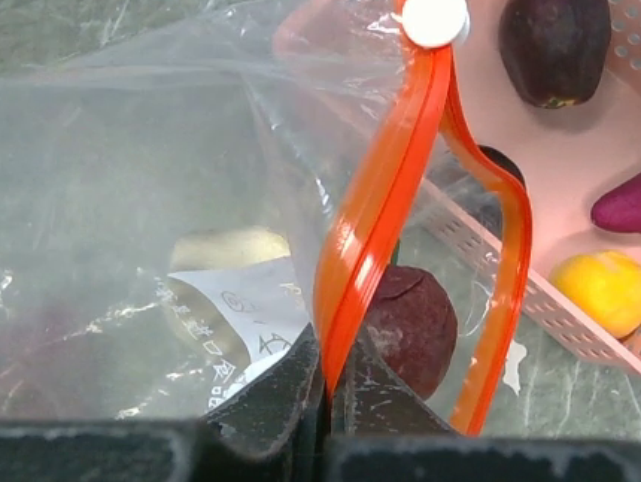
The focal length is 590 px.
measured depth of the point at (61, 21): 16.1 in
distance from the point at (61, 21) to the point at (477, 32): 11.4 in
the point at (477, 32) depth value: 16.7 in
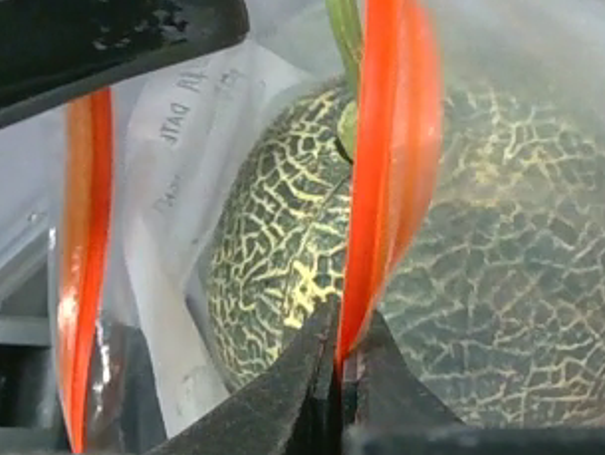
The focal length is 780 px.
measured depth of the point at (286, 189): 6.9 in
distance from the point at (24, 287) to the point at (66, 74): 22.2 in
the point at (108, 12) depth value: 6.5 in
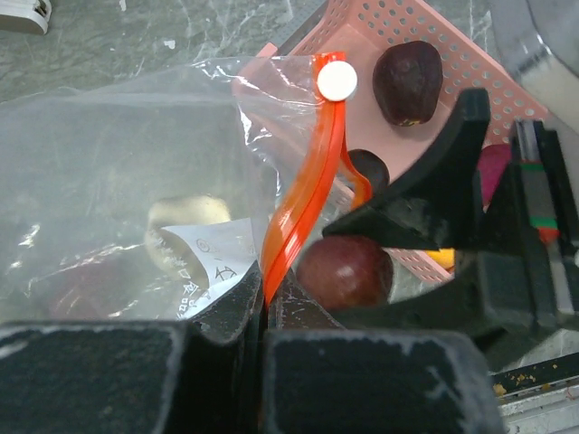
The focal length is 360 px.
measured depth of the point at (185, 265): 13.7 in
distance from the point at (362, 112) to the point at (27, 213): 14.7 in
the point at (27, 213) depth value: 13.9 in
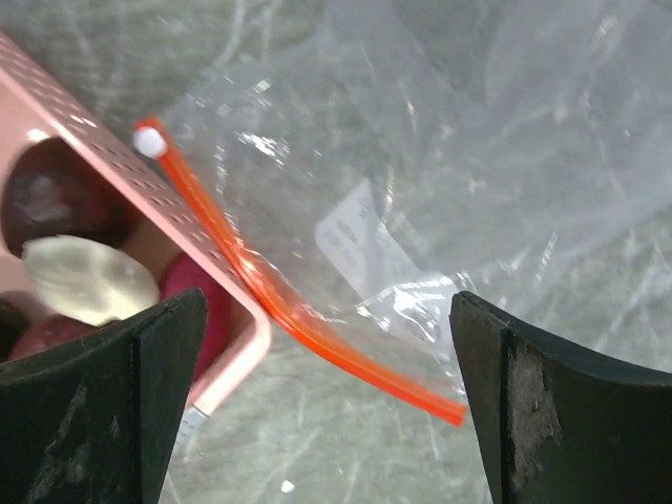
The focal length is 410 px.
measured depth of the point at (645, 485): 2.4 in
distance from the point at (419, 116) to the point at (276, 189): 4.3 in
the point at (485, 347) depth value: 4.5 in
